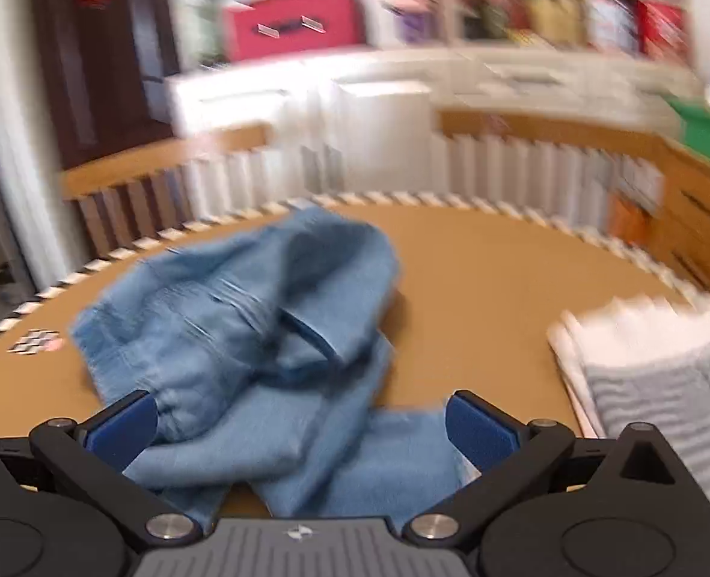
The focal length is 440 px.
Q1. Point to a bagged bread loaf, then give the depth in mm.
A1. not visible

Q2. Tell which is farther away: point (466, 186) or the jeans at pixel (258, 355).
A2. point (466, 186)

